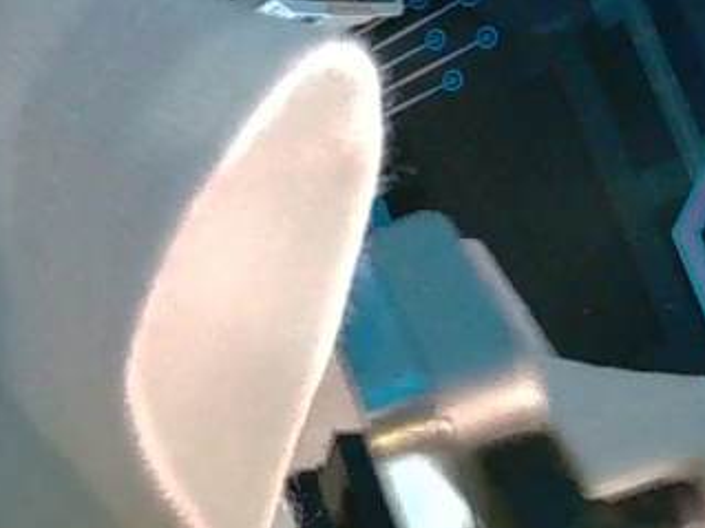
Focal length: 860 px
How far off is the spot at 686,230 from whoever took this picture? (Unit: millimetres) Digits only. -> 657
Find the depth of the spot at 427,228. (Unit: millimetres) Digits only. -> 133
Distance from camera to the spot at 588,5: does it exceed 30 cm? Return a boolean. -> True
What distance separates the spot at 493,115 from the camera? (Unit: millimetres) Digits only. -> 706
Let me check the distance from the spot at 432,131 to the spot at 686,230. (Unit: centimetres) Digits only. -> 21.2
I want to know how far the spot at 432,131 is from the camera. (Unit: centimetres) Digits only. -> 73.2
